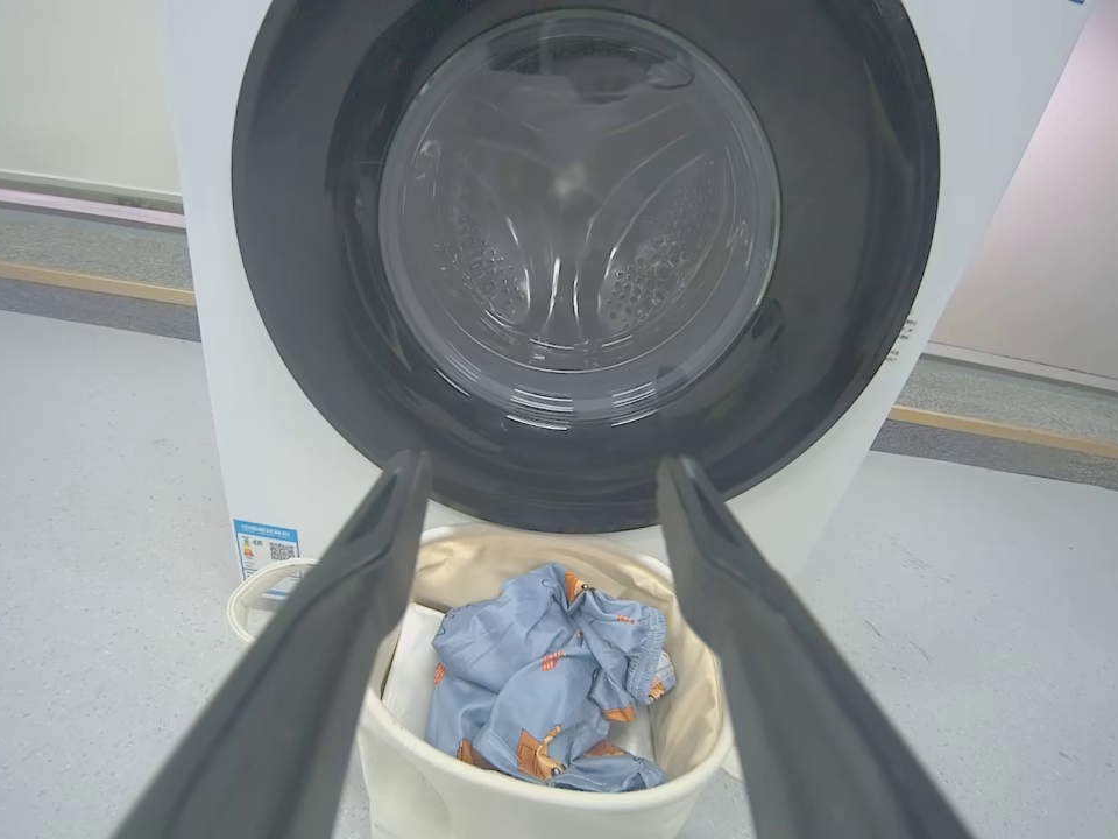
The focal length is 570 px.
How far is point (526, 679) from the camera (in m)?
0.45
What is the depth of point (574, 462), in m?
0.52
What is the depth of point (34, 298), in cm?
110.0
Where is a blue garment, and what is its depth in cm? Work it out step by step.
Pixel: (557, 668)
Edge pixels: (438, 666), (674, 686)
Size in pixels = √((674 - 438)² + (686 - 666)²) = 237 px
Physical size ≈ 20.1 cm
Depth = focal length × physical size / size in pixels = 570 × 20.1 / 237 = 48.3 cm
